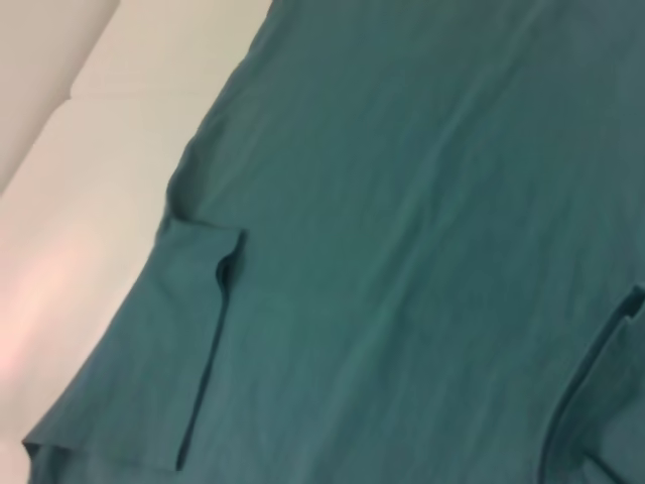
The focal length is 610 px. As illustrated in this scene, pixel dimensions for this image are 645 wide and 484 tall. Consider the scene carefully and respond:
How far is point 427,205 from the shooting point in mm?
398

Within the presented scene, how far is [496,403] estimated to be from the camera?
0.315 meters

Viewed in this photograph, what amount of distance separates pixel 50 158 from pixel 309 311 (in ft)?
1.566

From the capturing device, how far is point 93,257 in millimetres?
586

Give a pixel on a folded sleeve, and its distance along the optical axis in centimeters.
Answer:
[192,344], 45.6 centimeters

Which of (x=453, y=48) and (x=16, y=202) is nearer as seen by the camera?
(x=453, y=48)

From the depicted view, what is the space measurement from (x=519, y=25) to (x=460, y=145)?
0.328 feet

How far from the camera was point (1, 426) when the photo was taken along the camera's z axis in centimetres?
54.0

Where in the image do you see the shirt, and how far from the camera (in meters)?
(423, 202), 0.402 meters

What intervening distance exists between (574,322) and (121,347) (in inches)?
13.63

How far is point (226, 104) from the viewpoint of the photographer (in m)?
0.582

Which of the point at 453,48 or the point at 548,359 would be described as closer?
the point at 548,359

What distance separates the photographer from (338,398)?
368 millimetres

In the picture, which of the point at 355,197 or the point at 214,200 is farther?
the point at 214,200

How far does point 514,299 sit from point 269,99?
1.013 ft

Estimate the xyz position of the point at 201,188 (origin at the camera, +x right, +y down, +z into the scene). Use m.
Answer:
(-0.113, -0.049, 0.540)

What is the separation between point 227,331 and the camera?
44.5 cm

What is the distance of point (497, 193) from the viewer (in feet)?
1.228

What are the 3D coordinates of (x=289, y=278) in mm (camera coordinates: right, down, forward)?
(-28, 25, 434)
